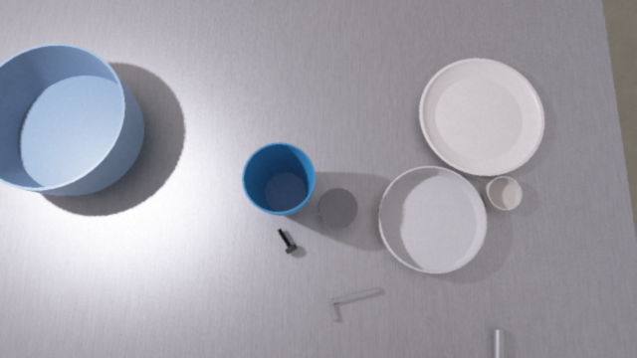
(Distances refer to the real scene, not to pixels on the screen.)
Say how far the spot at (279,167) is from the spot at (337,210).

8.6 cm

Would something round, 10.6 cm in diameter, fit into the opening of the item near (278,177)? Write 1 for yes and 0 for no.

0

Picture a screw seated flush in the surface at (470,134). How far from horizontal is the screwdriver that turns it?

90 deg

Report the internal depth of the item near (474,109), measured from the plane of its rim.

0.9 cm

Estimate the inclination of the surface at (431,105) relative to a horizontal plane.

22 deg

